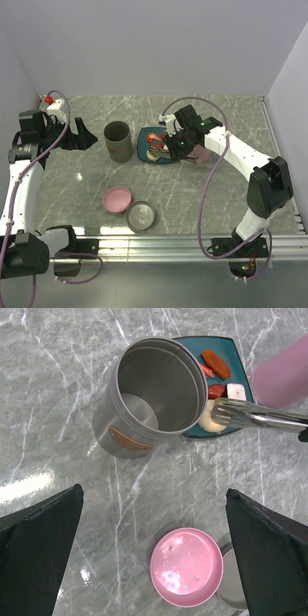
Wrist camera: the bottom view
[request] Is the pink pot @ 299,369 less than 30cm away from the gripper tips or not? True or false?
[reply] False
